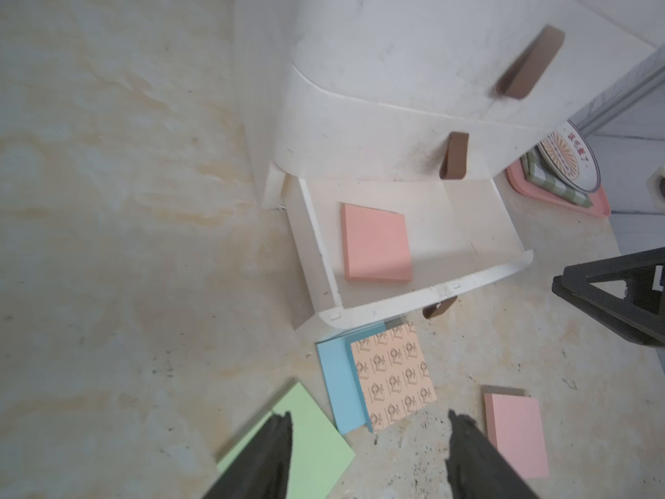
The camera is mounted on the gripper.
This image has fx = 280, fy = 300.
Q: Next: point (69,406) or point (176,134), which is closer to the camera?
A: point (69,406)
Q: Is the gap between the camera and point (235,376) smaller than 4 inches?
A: no
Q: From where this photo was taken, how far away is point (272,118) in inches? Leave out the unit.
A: 7.6
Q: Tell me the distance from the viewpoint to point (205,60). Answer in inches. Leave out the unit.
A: 12.8
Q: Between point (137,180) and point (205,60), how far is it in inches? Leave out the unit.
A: 6.1
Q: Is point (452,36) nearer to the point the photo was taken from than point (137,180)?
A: yes
